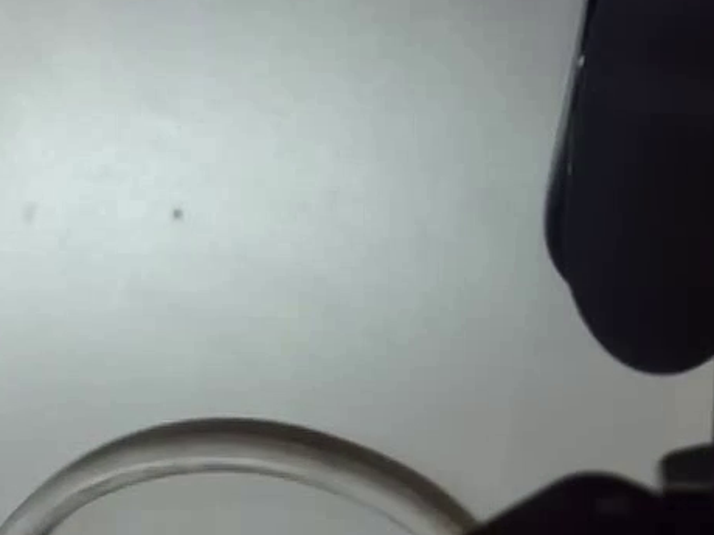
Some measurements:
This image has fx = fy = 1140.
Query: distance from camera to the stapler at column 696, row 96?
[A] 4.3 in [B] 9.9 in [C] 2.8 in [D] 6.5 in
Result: D
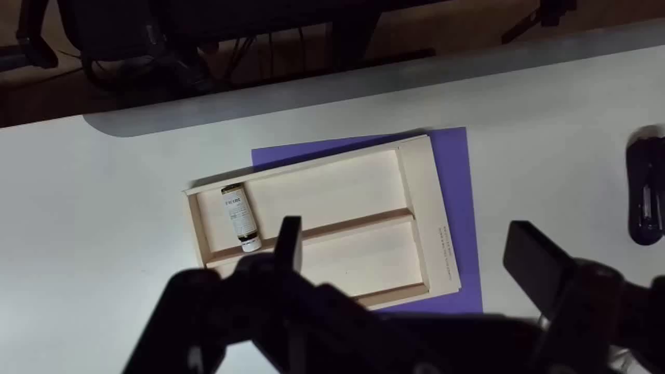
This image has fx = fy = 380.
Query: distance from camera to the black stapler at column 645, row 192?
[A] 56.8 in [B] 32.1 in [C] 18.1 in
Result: C
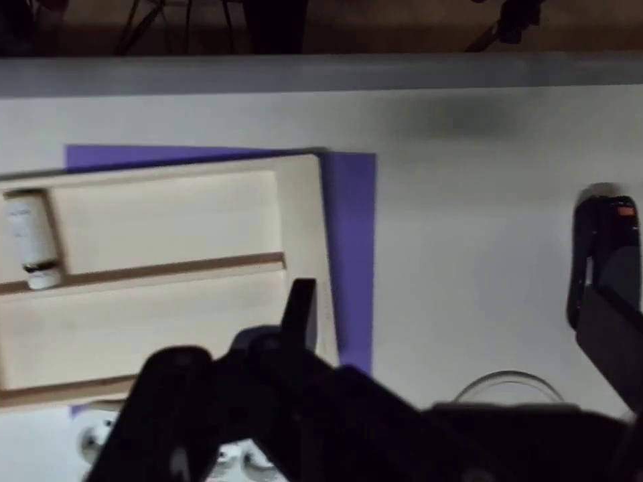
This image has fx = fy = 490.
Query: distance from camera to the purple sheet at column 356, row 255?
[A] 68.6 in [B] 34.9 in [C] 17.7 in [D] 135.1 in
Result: C
